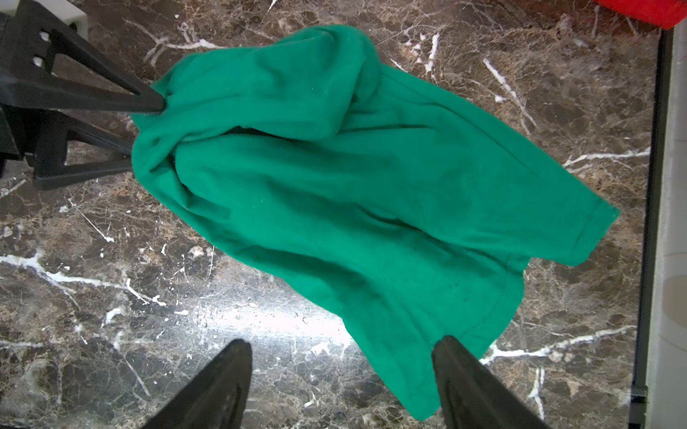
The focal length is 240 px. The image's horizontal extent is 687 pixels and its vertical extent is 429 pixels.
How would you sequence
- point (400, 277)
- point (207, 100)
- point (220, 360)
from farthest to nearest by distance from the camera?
point (400, 277) > point (207, 100) > point (220, 360)

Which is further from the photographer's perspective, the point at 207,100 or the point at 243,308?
the point at 243,308

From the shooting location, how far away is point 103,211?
251 mm

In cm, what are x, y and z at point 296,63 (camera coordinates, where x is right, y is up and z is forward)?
(-3.7, 11.3, 19.5)

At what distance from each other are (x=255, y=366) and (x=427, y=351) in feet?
0.582

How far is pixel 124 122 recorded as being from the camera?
0.251 m

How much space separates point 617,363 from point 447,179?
255 millimetres

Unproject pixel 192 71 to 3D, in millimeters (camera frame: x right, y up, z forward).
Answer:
(-124, 109, 198)

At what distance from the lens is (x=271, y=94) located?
0.635 feet

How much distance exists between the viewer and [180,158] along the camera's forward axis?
0.671 ft

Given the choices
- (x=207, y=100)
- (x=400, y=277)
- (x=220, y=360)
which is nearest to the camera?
(x=220, y=360)

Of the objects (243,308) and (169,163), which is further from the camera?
(243,308)

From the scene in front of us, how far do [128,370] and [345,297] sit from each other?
0.783 ft

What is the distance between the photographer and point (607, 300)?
9.82 inches

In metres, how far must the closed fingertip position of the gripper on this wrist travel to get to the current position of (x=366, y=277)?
0.147

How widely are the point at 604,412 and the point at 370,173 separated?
13.22 inches

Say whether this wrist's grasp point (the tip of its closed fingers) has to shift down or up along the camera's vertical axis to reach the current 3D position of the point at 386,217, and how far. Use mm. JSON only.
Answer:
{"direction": "up", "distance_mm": 46}

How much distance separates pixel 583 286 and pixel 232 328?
0.367m

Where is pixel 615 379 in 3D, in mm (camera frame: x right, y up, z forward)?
(284, -161, 250)

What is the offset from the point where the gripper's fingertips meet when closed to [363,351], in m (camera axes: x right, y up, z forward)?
(0.021, -0.078, 0.144)

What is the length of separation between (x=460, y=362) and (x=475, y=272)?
0.592 feet

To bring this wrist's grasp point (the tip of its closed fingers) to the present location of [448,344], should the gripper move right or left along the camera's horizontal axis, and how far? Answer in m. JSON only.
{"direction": "right", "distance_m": 0.038}

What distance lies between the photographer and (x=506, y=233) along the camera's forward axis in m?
0.235

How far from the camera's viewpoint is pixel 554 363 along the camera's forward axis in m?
0.250

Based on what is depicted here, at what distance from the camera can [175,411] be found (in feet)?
0.202

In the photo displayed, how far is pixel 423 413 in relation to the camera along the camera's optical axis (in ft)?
0.791
